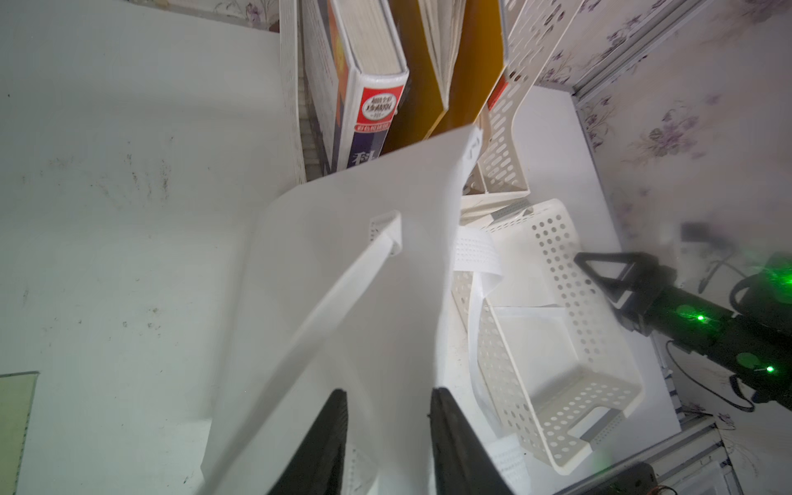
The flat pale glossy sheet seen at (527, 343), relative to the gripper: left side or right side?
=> Right, no doubt.
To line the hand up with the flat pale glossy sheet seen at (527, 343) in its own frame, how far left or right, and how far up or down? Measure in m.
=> It's 0.221m to the right and 0.248m down in the gripper's frame.
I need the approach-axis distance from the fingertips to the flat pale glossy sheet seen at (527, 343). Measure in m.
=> 0.270m along the approach axis.
